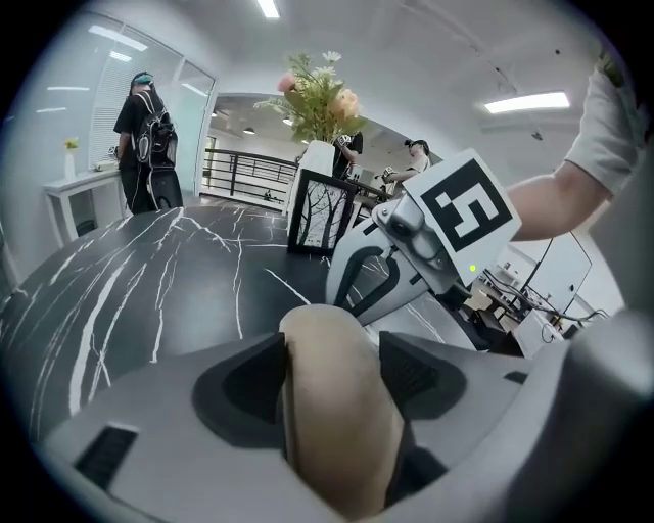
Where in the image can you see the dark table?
[154, 296]

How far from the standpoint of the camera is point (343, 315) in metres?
0.117

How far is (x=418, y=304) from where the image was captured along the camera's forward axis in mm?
274

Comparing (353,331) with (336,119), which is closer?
(353,331)

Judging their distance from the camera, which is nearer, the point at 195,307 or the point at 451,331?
the point at 195,307

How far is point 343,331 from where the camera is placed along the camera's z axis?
0.104m

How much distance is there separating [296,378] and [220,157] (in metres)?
4.158

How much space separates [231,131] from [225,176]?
163.9cm

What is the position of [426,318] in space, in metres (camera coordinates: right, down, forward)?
(0.177, 0.106, 0.244)

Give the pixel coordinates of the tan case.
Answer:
(333, 429)

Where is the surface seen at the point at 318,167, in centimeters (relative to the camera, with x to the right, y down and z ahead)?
(-2.1, -17.4, 26.1)

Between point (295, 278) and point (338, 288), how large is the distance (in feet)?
0.315

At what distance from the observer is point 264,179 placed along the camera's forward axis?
3051 mm

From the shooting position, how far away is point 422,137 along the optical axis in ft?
7.433

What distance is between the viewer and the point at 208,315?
0.437 ft

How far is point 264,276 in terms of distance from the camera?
0.214 meters

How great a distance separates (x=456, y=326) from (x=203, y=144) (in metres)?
3.939

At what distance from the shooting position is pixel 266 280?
0.686 ft

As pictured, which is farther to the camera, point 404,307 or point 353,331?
point 404,307
